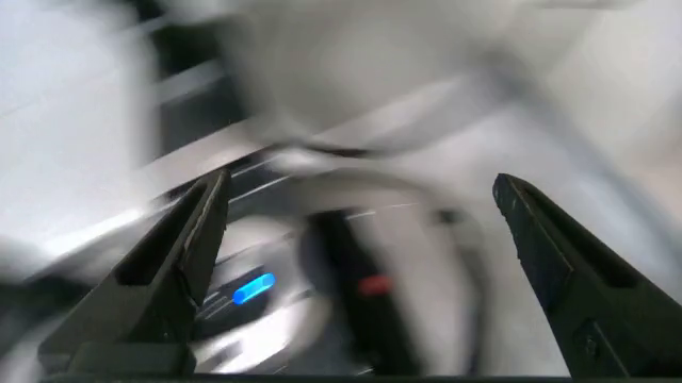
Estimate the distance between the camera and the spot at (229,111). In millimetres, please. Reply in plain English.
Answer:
The distance between the camera and the spot at (229,111) comes out to 508 mm.
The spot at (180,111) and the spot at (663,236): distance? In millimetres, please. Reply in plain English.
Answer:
The actual distance between the spot at (180,111) and the spot at (663,236) is close to 705 mm.
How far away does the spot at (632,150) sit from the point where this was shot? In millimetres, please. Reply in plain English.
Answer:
In this image, the depth of the spot at (632,150) is roughly 477 mm.
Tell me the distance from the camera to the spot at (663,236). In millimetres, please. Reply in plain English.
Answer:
Along the camera's viewing axis, the spot at (663,236) is 481 mm out.
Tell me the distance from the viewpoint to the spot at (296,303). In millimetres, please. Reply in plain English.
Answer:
In camera coordinates, the spot at (296,303) has a depth of 456 mm.
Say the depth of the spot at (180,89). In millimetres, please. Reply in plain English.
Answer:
The spot at (180,89) appears at a camera distance of 515 mm.
